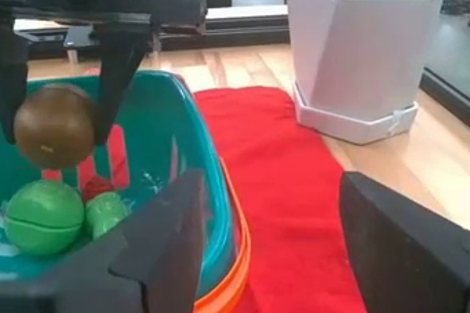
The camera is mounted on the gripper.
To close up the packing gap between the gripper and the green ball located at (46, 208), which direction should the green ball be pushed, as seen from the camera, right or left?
right

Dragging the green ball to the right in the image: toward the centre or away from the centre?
toward the centre

